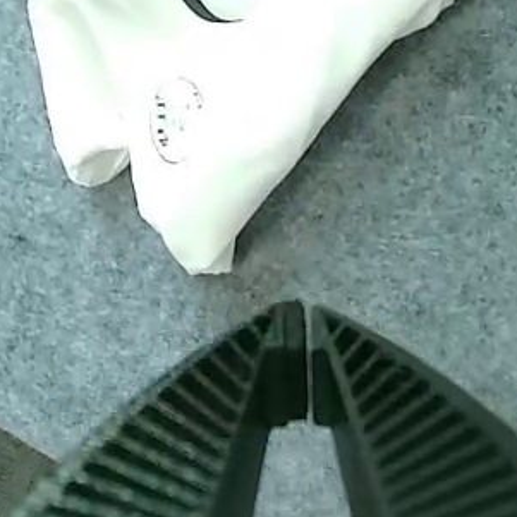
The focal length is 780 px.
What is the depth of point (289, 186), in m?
0.245
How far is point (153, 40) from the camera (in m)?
0.239
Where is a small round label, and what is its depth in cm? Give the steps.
Pixel: (176, 107)
Endpoints: (161, 157), (185, 79)
Span in the image = √((185 - 161)² + (157 - 79)²) = 82 px
Physical span ≈ 2.4 cm
Depth = focal length × physical span / span in the image = 780 × 2.4 / 82 = 22.8 cm
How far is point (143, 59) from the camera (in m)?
0.240
